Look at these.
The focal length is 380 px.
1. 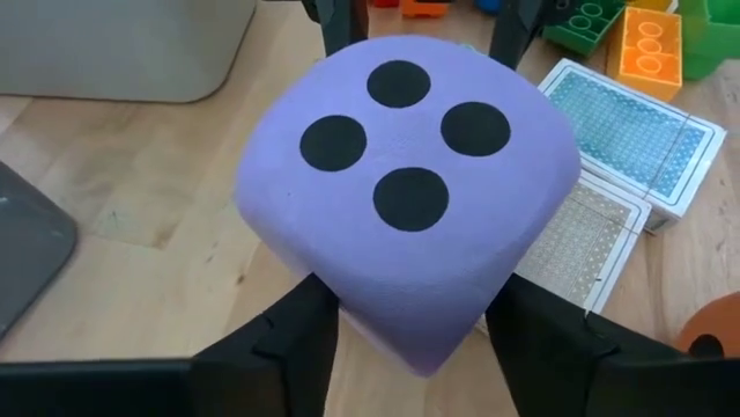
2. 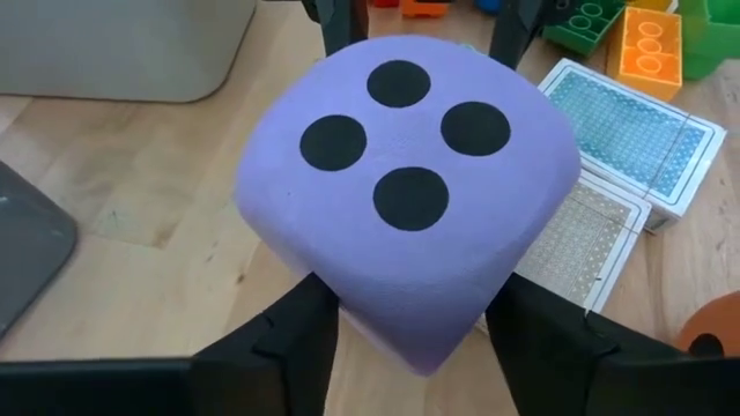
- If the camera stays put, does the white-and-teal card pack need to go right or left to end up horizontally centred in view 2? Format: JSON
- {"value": "left"}
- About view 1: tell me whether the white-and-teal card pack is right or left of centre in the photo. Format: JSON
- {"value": "right"}
